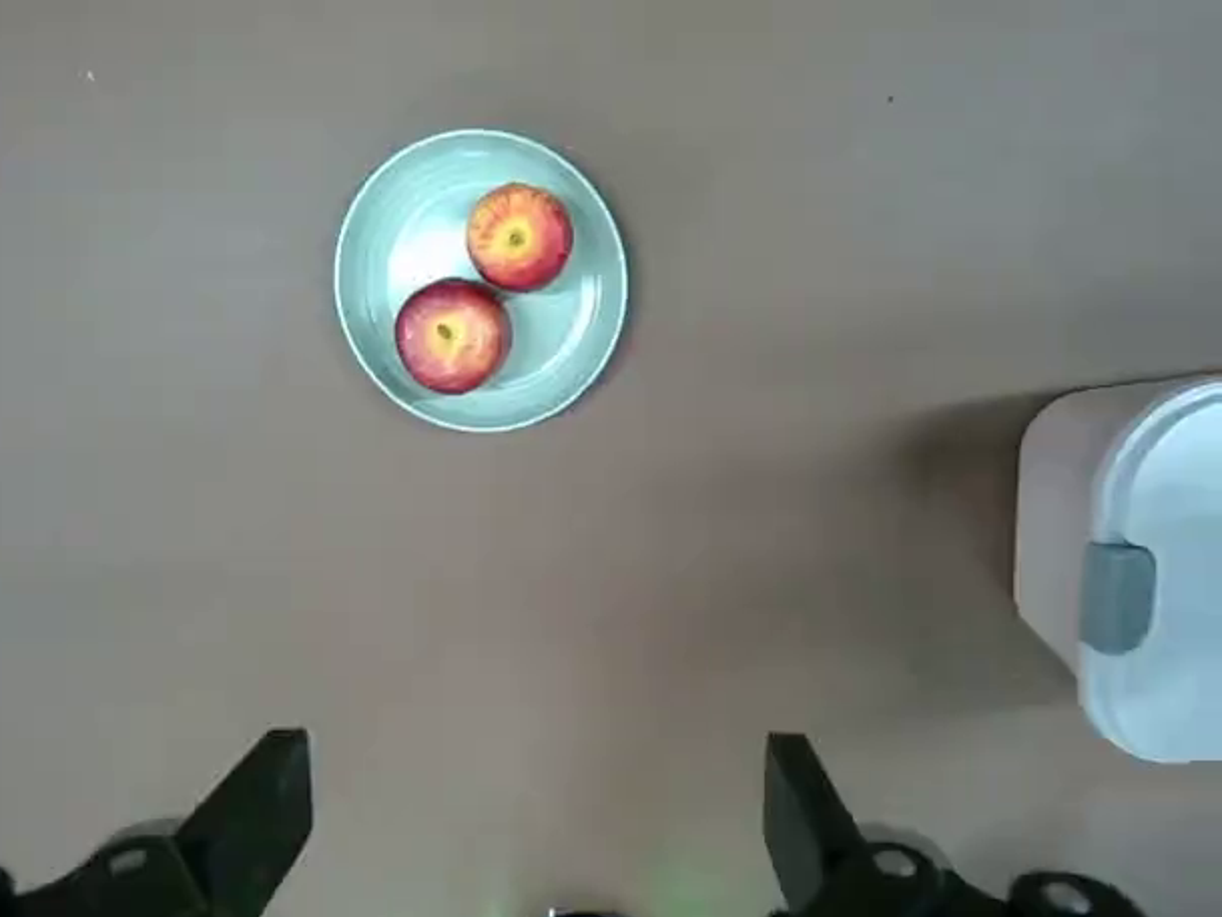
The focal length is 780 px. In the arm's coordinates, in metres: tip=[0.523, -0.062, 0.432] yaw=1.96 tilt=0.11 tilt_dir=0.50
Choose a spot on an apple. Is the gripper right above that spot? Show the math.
Apple: pixel (520, 239)
Spot straight below the gripper: (574, 424)
Gap right in the picture ≈ -0.030 m
Gap up in the picture ≈ 0.127 m
Picture right, in the arm's axes = (cos(yaw), sin(yaw)) = (cos(1.96), sin(1.96)) = (-0.379, 0.925)
Picture up, in the arm's axes = (-sin(yaw), cos(yaw)) = (-0.925, -0.379)
Move = gap right × picture right + gap up × picture up = -0.030 × (-0.379, 0.925) + 0.127 × (-0.925, -0.379) = (-0.106, -0.076) m
Goal = tip + move = (0.523, -0.062) + (-0.106, -0.076) = (0.417, -0.138) m
Distance to move = √((-0.106)² + (-0.076)²) = 0.130 m
Lined up (within 0.02 m)? 0.130 ≥ 0.02, so no
